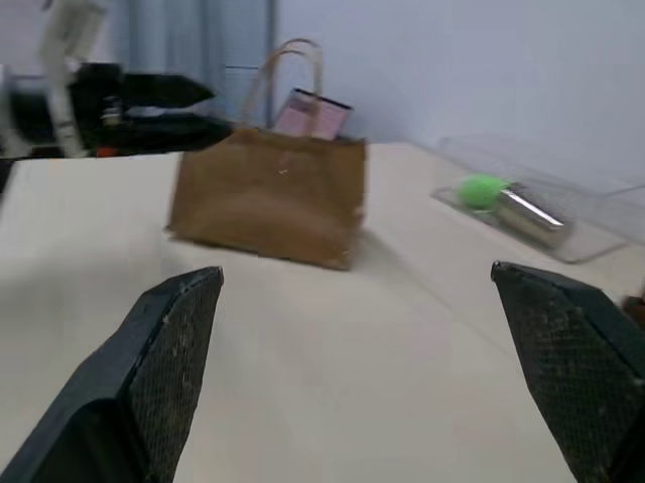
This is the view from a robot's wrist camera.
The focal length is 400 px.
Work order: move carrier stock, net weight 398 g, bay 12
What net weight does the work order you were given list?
398 g

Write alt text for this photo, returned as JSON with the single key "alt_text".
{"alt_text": "A robot gripper's view of a pale tabletop with a paper bag, a clear tray holding two items, and another robot gripper at the left."}

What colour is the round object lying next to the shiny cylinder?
It is bright green.

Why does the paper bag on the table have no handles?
The paper bag does have handles, which stick up from its top.

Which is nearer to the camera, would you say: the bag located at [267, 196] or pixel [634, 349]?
Pixel [634, 349].

